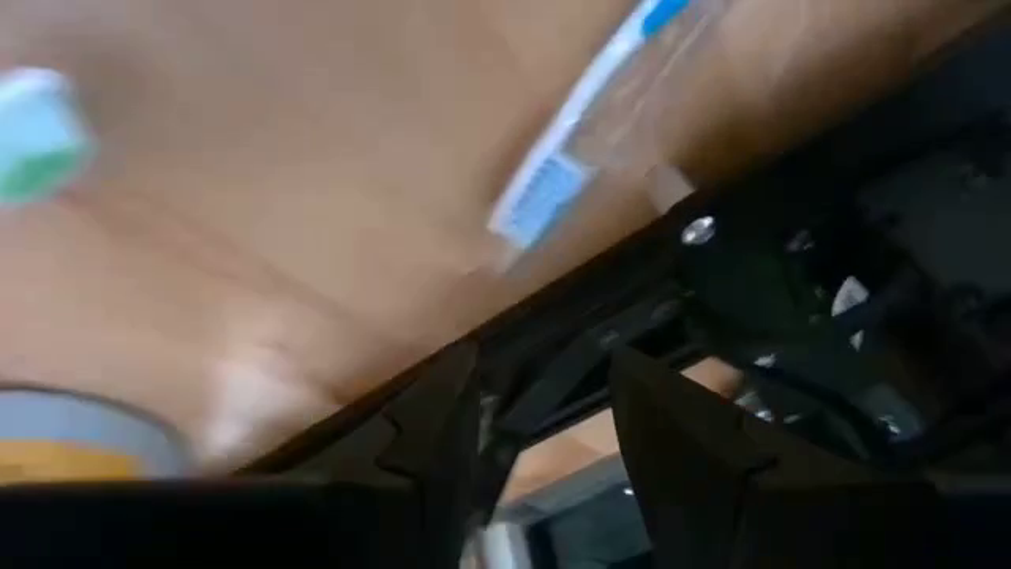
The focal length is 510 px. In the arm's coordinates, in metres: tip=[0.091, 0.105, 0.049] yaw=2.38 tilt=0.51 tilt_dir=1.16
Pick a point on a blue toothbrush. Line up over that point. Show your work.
Blue toothbrush: pixel (572, 119)
Spot straight below the gripper: (496, 181)
Offset right in the picture ≈ 0.021 m
Offset up in the picture ≈ 0.019 m
Picture right, in the arm's axes = (cos(yaw), sin(yaw)) = (cos(2.38), sin(2.38)) = (-0.724, 0.690)
Picture up, in the arm's axes = (-sin(yaw), cos(yaw)) = (-0.690, -0.724)
Move = offset right * picture right + offset up * picture up = 0.021 * (-0.724, 0.690) + 0.019 * (-0.690, -0.724) = (-0.028, 0.001) m
Goal = tip + move = (0.091, 0.105) + (-0.028, 0.001) = (0.063, 0.106) m
Length of the move = sqrt((-0.028)^2 + 0.001^2) = 0.028 m
Lined up before the move (within 0.02 m)? 0.028 >= 0.02, so no
